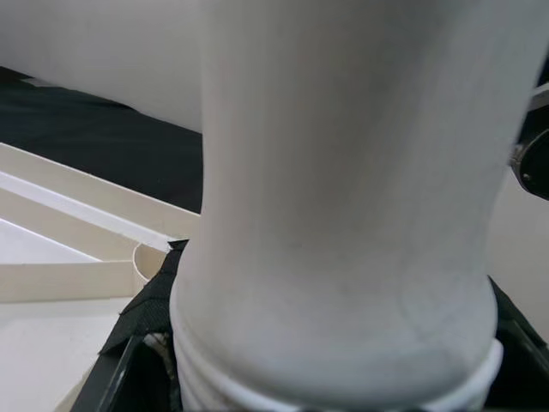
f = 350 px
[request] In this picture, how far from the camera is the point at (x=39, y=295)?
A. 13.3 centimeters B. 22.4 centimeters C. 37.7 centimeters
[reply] B
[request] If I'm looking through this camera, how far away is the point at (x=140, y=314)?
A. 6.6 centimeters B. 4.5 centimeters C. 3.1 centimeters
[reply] A
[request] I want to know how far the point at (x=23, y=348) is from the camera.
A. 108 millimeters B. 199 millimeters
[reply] B
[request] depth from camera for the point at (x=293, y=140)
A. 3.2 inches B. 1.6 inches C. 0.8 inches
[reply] B
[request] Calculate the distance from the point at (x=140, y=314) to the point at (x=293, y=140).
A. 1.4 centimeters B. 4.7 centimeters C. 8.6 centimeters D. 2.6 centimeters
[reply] B
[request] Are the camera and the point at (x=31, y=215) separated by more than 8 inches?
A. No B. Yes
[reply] B
